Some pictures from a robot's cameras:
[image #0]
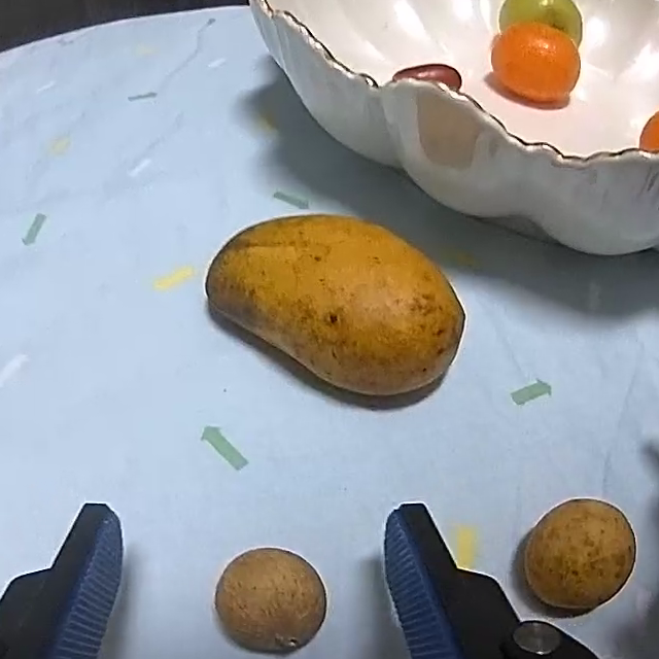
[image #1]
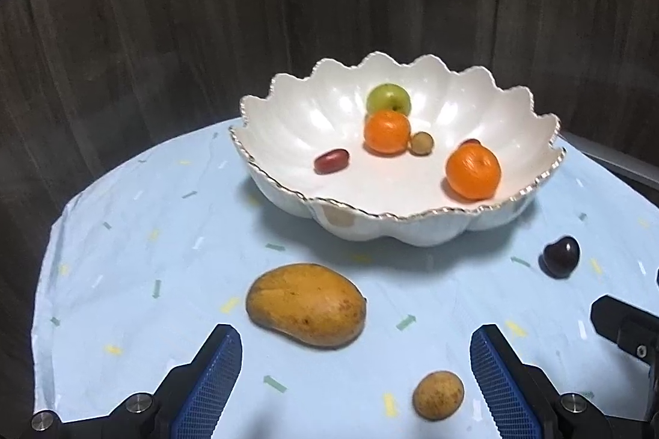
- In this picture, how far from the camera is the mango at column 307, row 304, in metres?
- 0.201 metres
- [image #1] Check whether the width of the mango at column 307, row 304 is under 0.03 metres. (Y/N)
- N
